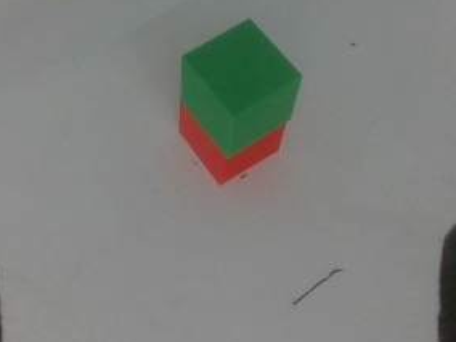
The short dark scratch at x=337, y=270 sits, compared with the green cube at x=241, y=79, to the right in the photo.
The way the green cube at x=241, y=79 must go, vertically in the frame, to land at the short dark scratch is down.
